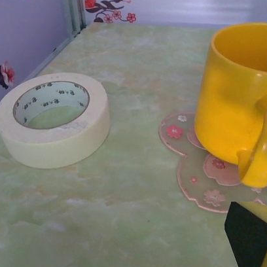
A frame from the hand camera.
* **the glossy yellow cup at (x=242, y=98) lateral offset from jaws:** right 10 cm
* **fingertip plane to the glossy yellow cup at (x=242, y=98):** 9 cm
